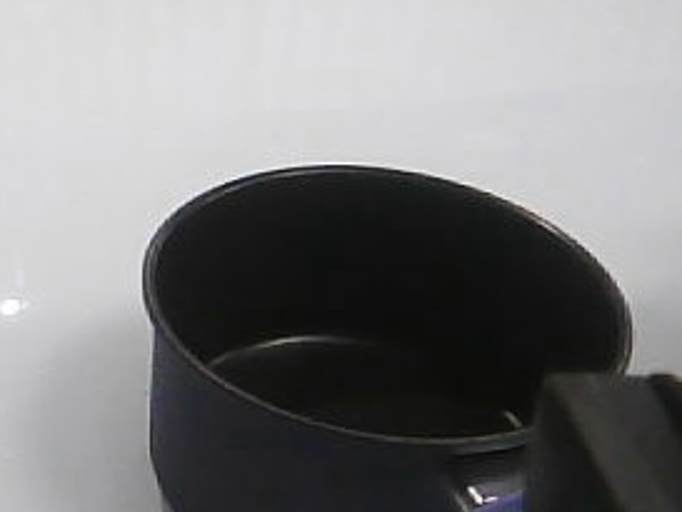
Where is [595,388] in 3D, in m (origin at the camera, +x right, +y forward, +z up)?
(0.021, 0.110, -0.011)

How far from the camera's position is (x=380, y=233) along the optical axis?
0.52 meters

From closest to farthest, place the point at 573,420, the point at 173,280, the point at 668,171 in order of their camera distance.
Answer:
the point at 573,420 → the point at 173,280 → the point at 668,171

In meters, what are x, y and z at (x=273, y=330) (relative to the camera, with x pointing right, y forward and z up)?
(-0.029, 0.541, -0.033)

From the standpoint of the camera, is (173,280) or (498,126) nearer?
(173,280)

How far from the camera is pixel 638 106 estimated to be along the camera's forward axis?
814mm

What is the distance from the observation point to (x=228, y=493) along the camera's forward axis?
0.42 meters

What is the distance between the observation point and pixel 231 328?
52.6 centimetres

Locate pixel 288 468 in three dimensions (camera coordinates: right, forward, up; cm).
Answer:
(-1.7, 39.3, -6.6)

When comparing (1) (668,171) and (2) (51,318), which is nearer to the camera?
(2) (51,318)

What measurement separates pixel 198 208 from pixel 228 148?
0.23m

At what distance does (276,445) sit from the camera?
1.276ft

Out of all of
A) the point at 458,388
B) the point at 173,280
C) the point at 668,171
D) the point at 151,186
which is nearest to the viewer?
the point at 173,280

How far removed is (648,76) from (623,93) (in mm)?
40

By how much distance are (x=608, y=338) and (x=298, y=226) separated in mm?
135

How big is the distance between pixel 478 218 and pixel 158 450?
0.15 meters

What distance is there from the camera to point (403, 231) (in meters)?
0.52

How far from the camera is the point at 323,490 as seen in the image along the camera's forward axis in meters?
0.39

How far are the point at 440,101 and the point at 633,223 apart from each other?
0.16m

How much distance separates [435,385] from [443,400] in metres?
0.01

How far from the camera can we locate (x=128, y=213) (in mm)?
627

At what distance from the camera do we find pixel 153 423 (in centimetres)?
46.0

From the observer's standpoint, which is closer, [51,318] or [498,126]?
[51,318]
